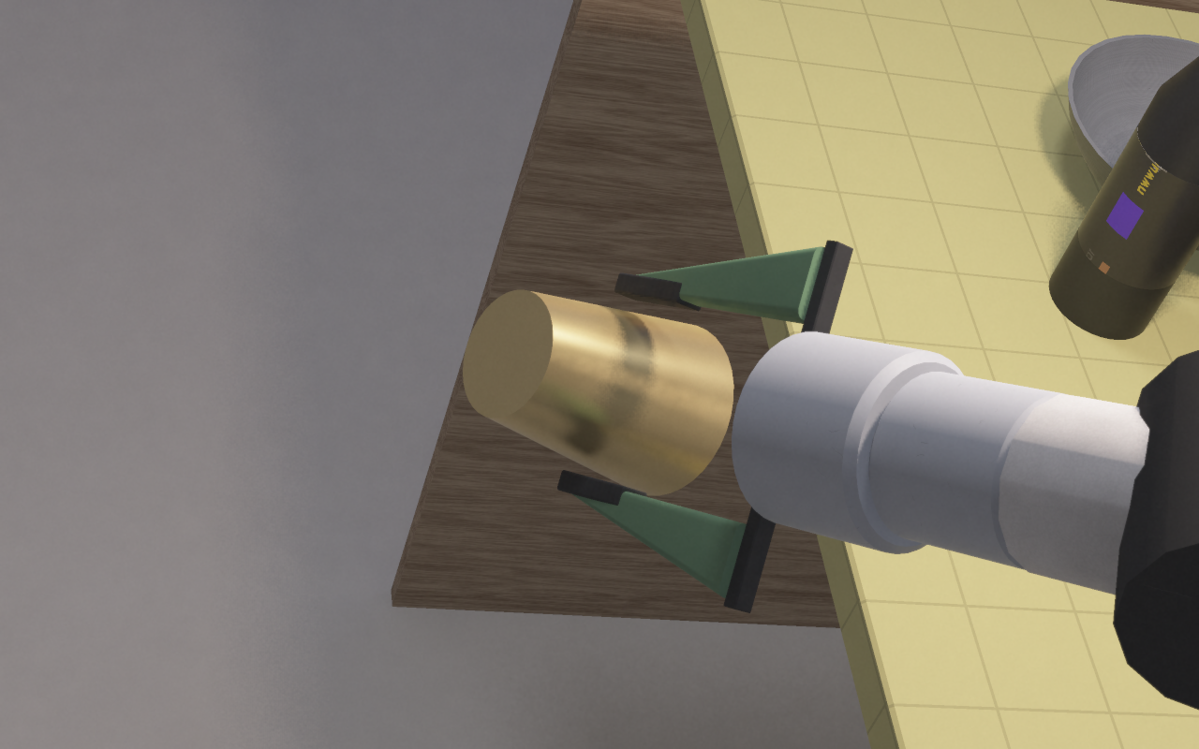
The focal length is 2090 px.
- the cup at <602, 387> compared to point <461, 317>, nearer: The cup at <602, 387>
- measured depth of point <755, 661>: 7 feet
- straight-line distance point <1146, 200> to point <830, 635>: 4 feet
